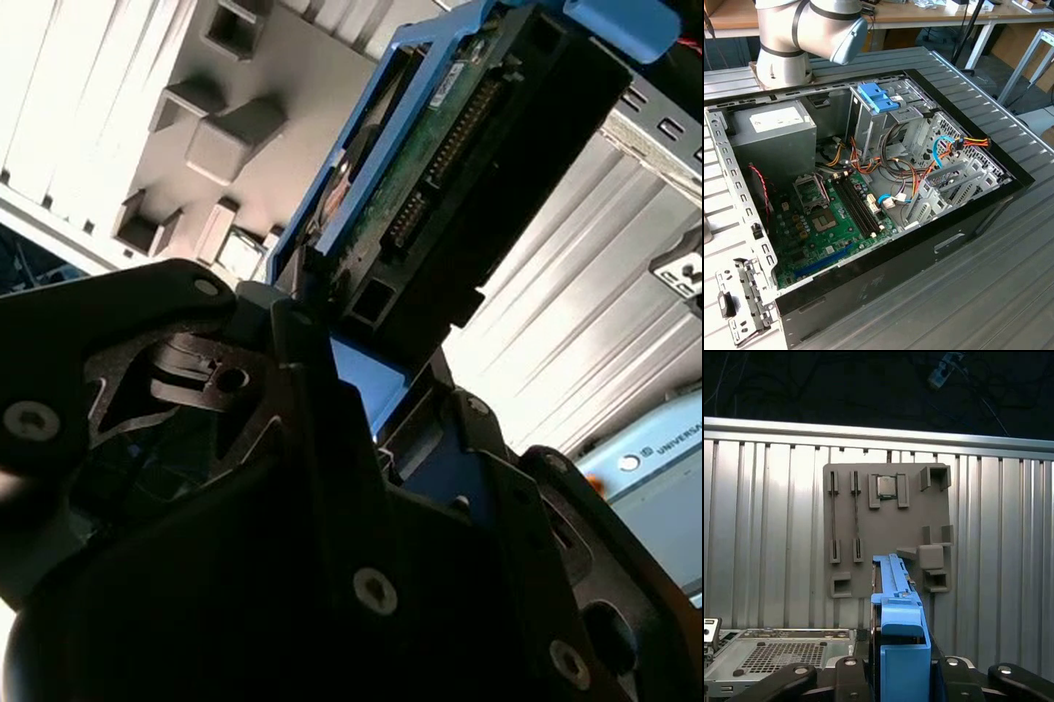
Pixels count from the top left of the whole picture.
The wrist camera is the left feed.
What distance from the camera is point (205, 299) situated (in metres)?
0.105

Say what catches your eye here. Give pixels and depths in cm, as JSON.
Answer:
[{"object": "connector pins", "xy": [439, 167], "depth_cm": 12.2}]

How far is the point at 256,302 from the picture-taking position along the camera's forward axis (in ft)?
0.405

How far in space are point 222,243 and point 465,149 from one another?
377 mm

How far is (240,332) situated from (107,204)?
42.3 cm

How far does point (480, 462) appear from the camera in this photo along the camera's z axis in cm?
10.6

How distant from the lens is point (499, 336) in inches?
20.09

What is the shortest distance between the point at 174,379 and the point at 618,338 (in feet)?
1.560

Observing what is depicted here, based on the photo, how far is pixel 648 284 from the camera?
0.479 meters

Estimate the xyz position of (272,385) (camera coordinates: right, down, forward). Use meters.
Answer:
(-0.014, 0.006, 0.102)

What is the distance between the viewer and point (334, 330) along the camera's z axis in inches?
5.13

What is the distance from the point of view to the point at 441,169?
0.401 feet

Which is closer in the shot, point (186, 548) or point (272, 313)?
point (186, 548)

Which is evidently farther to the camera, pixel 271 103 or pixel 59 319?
pixel 271 103

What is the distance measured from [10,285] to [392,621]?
163.8 cm

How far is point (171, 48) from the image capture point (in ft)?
1.349

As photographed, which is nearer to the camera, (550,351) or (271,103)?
(271,103)

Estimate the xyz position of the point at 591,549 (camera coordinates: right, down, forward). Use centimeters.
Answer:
(4.4, 3.7, 10.9)
